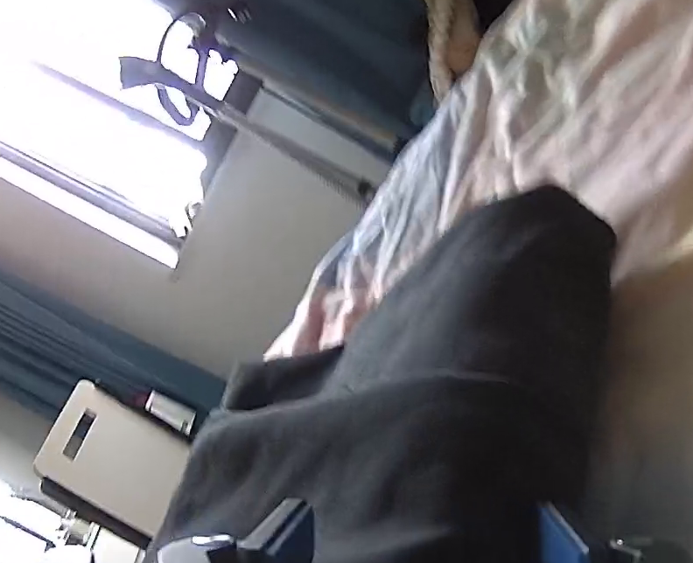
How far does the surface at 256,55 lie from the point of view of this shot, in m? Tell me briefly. Looks like 1.33 m.
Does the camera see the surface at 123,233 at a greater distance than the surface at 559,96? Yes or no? Yes.
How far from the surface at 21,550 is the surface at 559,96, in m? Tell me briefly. About 1.84 m.
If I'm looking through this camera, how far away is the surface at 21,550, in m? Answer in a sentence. The surface at 21,550 sits about 1.59 m away.
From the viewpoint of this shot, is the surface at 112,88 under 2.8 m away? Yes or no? Yes.
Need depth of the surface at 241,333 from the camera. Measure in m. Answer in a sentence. The depth is 2.01 m.
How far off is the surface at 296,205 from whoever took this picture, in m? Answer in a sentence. It's 1.78 m away.
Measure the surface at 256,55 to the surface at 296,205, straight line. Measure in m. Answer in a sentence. That's roughly 0.53 m.
